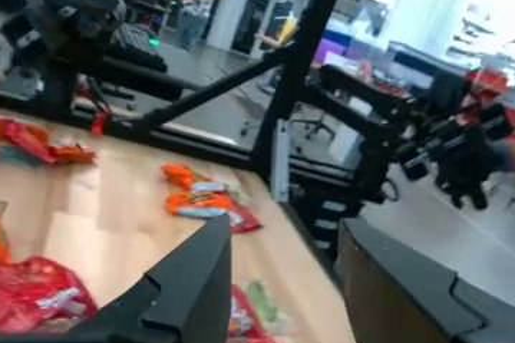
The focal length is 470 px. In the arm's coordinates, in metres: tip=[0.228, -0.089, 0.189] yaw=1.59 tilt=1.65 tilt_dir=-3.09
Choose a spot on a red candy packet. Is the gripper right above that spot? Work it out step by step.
Red candy packet: pixel (32, 293)
Going straight down, the gripper lands: below the picture
Gap right in the picture ~ -0.101 m
Gap up in the picture ~ 0.188 m
Picture right, in the arm's axes = (cos(yaw), sin(yaw)) = (cos(1.59), sin(1.59)) = (-0.019, 1.000)
Picture up, in the arm's axes = (-sin(yaw), cos(yaw)) = (-1.000, -0.019)
Move = gap right * picture right + gap up * picture up = -0.101 * (-0.019, 1.000) + 0.188 * (-1.000, -0.019) = (-0.186, -0.105) m
New position = tip + move = (0.228, -0.089) + (-0.186, -0.105) = (0.042, -0.194) m
Distance to move = sqrt((-0.186)**2 + (-0.105)**2) = 0.214 m
Lined up (within 0.02 m)? 0.214 >= 0.02, so no
